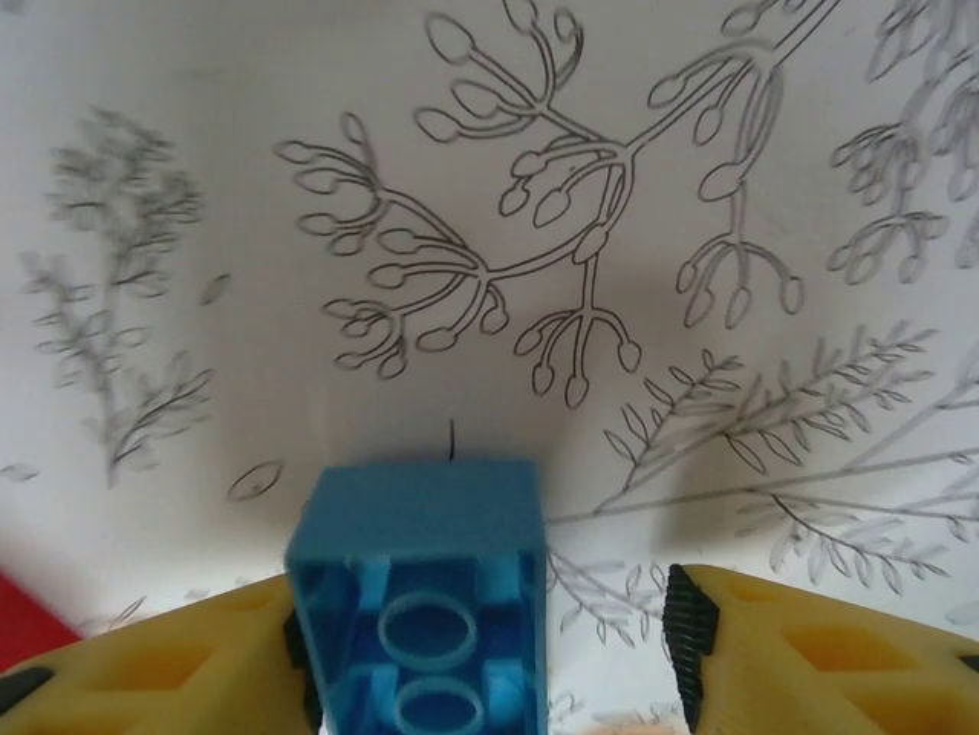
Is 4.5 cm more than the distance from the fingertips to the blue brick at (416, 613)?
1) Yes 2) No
1
